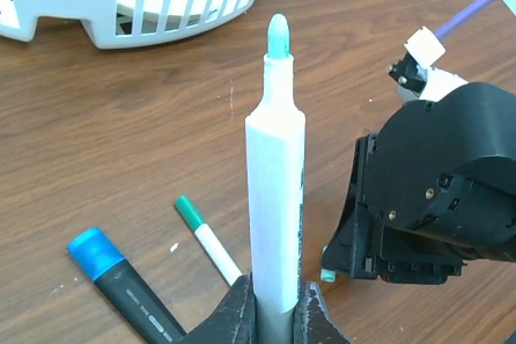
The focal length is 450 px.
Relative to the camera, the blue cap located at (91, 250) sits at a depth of 31.6 centimeters.
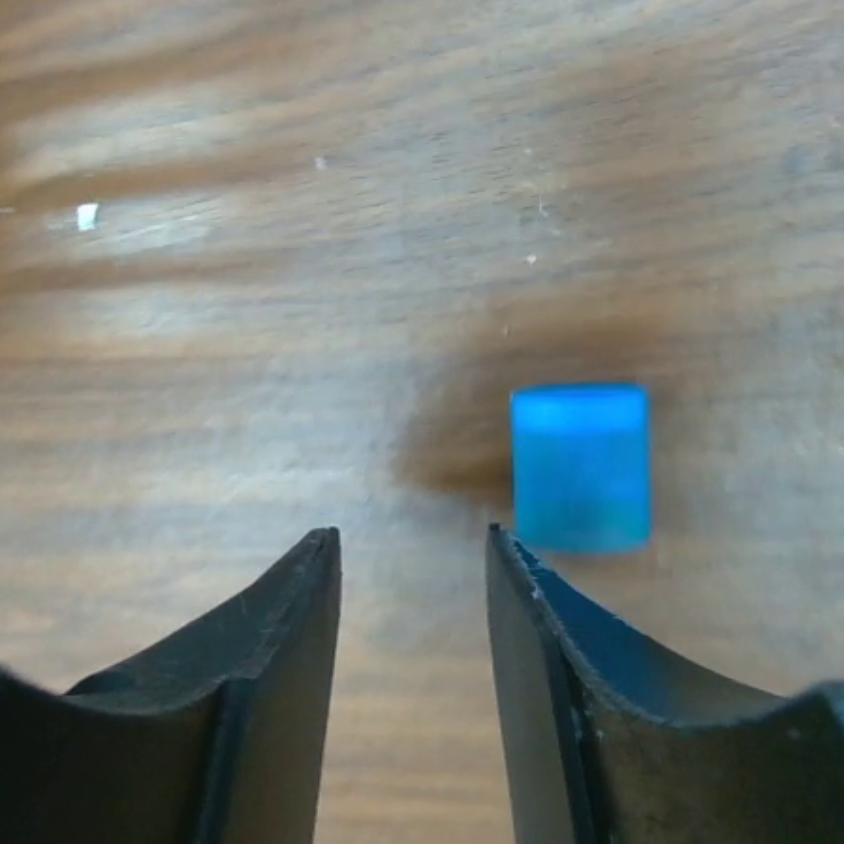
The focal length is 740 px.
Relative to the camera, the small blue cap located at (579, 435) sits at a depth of 14.2 centimeters.
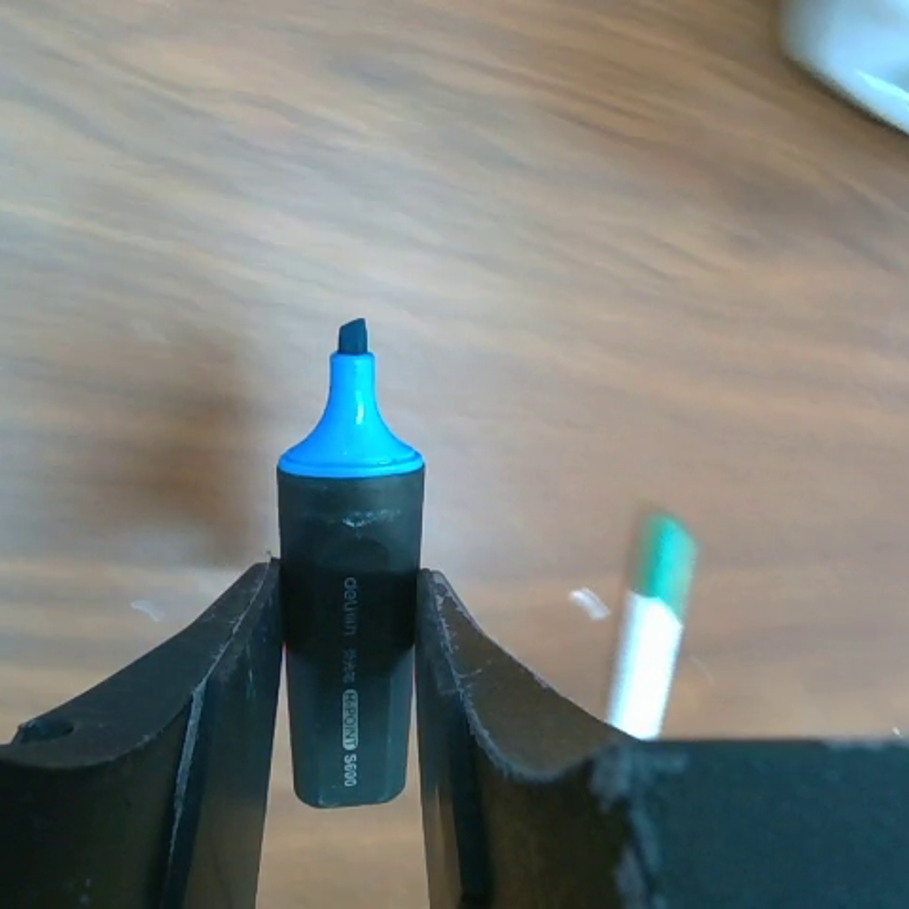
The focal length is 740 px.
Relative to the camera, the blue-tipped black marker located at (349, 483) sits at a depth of 12.9 centimeters.
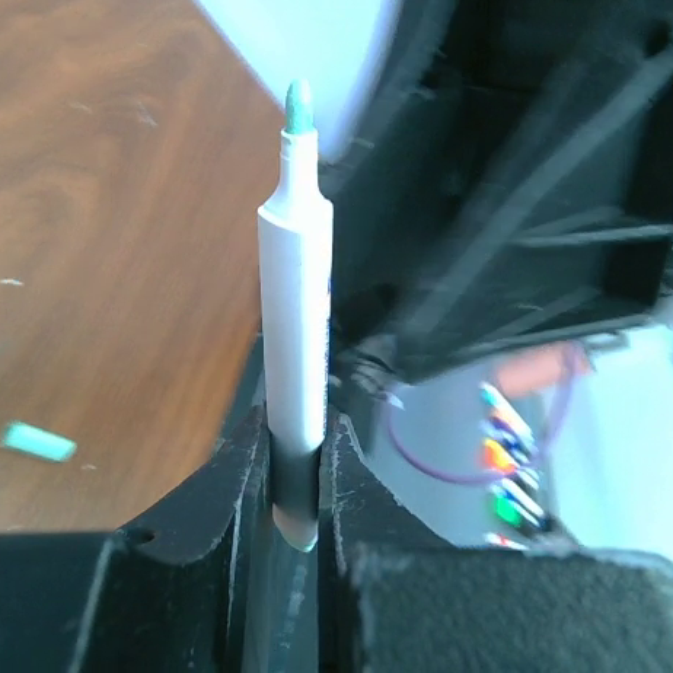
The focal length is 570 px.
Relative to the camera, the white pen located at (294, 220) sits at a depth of 8.9 centimeters.
